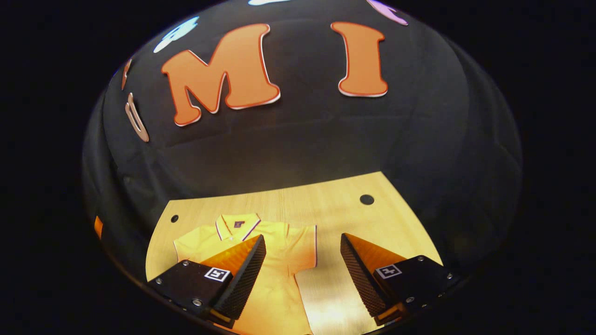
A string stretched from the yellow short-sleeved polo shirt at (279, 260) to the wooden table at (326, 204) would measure 25.3 centimetres.
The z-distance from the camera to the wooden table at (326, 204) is 48.2 centimetres.
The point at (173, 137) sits 37.7 centimetres from the camera.
